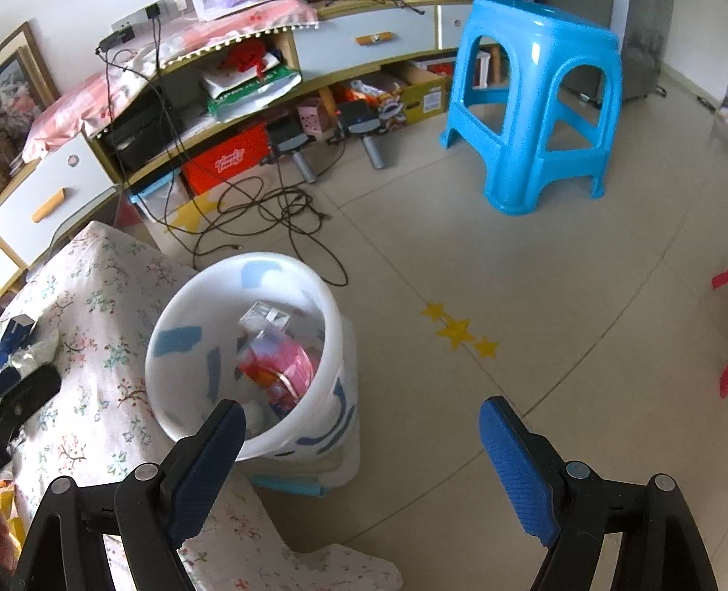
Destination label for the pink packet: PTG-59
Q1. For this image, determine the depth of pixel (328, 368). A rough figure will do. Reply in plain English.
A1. The z-distance from the camera to pixel (328, 368) is 22 centimetres.

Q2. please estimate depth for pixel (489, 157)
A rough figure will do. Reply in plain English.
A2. As far as I can tell, pixel (489, 157) is 59 centimetres from the camera.

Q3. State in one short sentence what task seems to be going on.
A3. A gripper seems to be putting items into, or taking them out of, a white bin.

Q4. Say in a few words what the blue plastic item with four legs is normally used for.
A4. Sitting on

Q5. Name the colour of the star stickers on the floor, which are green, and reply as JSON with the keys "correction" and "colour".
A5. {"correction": "The star stickers on the floor are not green.", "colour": "yellow"}

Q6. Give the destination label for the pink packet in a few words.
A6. PTG-59

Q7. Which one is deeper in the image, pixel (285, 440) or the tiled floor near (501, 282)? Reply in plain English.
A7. Of the tiled floor near (501, 282) and pixel (285, 440), the camera is farther from the tiled floor near (501, 282).

